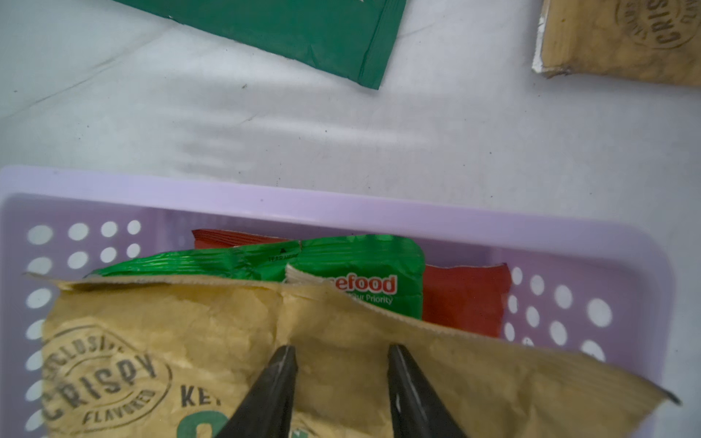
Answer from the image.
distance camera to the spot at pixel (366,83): 158 mm
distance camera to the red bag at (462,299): 137 mm
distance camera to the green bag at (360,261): 115 mm
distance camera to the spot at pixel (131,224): 152 mm
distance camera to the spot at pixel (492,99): 151 mm
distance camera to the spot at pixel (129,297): 89 mm
